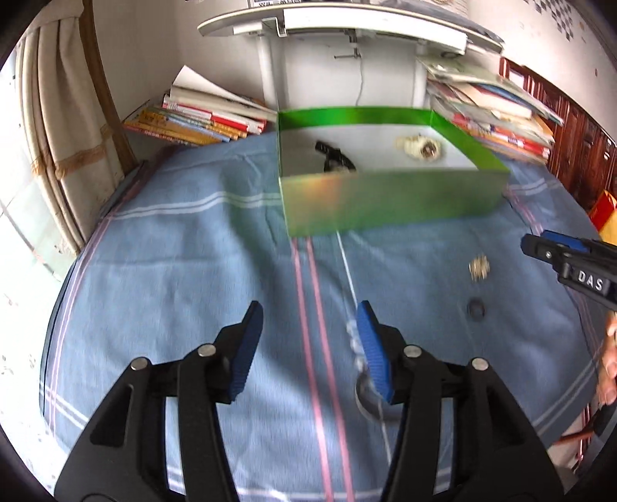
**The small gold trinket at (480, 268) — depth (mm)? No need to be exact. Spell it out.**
One hundred eighty-seven millimetres.

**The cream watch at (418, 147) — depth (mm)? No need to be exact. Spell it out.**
Three hundred sixteen millimetres.

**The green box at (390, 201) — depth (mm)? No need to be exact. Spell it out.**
Two hundred seventeen millimetres.

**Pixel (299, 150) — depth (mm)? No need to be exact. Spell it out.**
Three hundred fifty-three millimetres.

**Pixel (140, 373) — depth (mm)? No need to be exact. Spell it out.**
Fifty-eight millimetres.

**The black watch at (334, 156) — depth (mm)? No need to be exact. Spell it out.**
Three hundred twenty-two millimetres.

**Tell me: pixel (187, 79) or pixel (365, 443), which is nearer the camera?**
Pixel (365, 443).

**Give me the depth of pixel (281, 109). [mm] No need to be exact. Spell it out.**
Five hundred fifteen millimetres.

